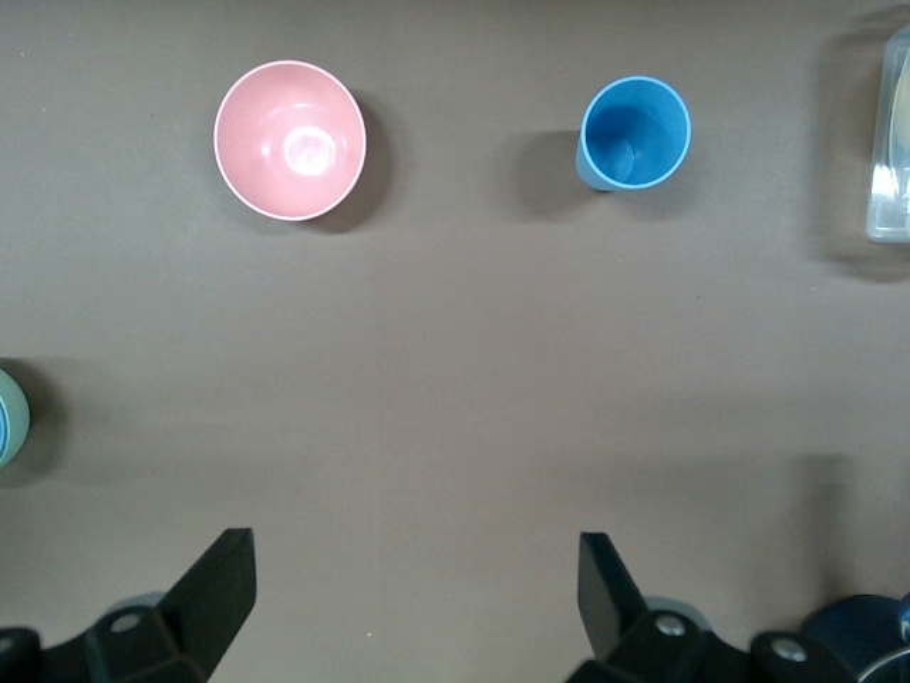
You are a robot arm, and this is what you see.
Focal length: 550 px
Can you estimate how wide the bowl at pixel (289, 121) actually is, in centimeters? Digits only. 13.3
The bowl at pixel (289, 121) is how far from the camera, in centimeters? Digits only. 51.3
